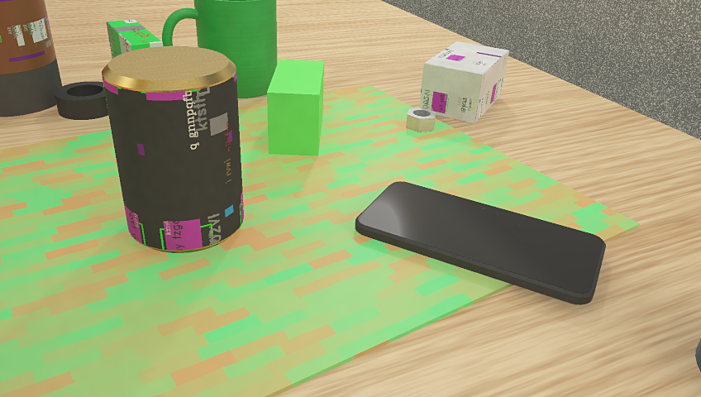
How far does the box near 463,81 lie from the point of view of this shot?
0.550 m
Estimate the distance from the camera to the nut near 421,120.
0.533 m
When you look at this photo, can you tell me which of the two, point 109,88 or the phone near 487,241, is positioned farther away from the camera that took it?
The phone near 487,241
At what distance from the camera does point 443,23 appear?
1.110 m
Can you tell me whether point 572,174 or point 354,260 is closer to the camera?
Point 354,260
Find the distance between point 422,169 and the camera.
0.474 m
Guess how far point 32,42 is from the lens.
0.522 m
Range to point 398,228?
0.379 m
